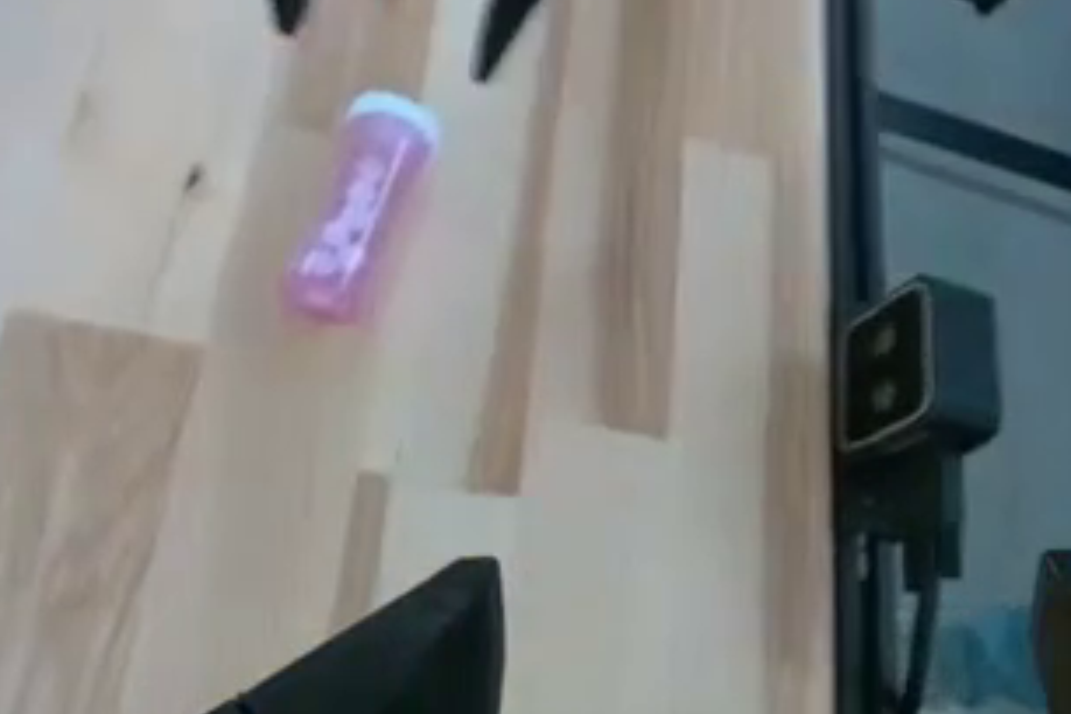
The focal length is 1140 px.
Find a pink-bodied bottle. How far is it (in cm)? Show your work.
Position in the image: (393, 131)
Edges: (322, 315), (403, 99)
Size in the image = sqrt((403 - 322)^2 + (315 - 99)^2) = 231 px
Actual size: about 6.4 cm
Depth = focal length * actual size / size in the image = 1140 * 6.4 / 231 = 31.6 cm
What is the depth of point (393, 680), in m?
0.08
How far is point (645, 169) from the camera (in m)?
0.37
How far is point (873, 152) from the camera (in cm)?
40.8
